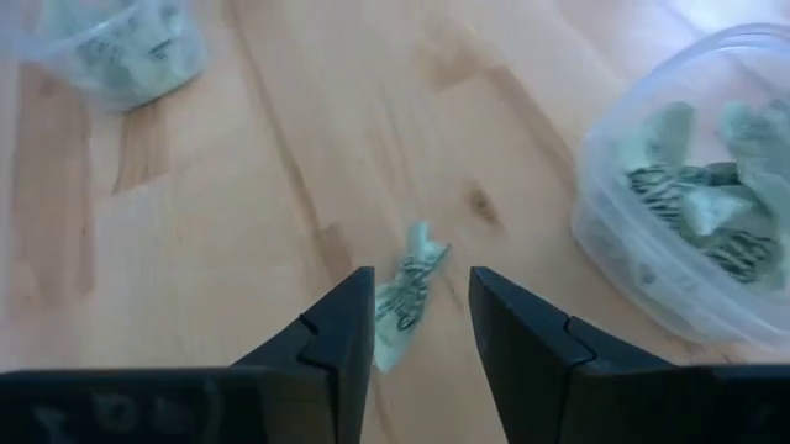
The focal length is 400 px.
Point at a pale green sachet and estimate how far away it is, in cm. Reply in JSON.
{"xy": [401, 295], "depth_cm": 15.3}
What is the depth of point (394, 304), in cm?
15.2
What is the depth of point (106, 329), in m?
0.169
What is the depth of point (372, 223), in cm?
17.5
